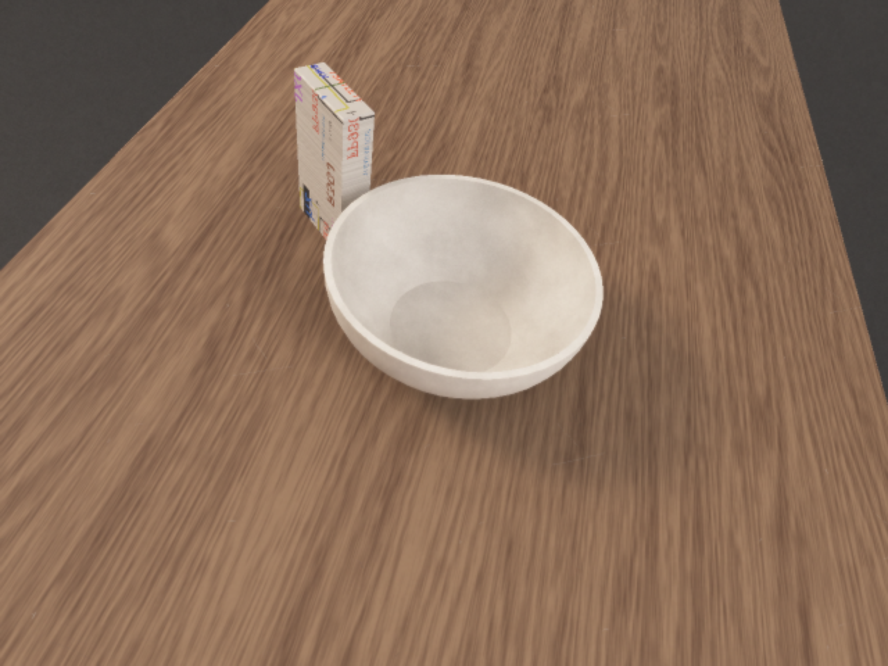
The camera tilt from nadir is 40 deg.
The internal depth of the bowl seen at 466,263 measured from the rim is 5 cm.
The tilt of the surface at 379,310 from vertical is 55 deg.
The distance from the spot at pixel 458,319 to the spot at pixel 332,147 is 13 cm.
